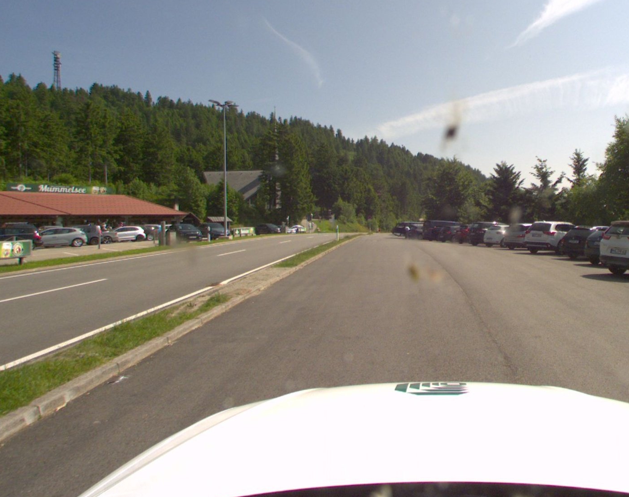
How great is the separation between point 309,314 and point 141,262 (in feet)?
44.3

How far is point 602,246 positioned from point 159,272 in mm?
13340

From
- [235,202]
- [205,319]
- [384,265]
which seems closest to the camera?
[205,319]

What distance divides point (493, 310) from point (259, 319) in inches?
147

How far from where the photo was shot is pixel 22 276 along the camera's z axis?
612 inches

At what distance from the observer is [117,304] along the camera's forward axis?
924 centimetres

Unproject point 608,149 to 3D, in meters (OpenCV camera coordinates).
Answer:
(17.88, -5.91, 23.02)

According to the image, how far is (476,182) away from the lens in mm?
47212

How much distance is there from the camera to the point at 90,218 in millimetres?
66877

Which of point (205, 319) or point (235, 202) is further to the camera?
point (235, 202)

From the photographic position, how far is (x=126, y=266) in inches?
697

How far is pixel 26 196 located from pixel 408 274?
6402 centimetres

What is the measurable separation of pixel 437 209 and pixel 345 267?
35718 millimetres

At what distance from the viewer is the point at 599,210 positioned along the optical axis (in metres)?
24.3

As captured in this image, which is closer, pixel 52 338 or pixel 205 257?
pixel 52 338

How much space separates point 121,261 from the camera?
2016 cm

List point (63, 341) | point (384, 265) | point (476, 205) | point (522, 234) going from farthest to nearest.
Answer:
point (476, 205), point (522, 234), point (384, 265), point (63, 341)

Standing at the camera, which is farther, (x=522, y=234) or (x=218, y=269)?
(x=522, y=234)

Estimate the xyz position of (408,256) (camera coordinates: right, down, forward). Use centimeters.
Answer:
(412, 36, 1847)

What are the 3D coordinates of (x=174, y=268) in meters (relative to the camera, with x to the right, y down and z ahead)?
(-4.31, 0.59, 16.06)

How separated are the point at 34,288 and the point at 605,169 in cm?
2734

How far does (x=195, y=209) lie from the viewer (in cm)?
8051

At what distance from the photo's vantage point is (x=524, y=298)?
25.3ft
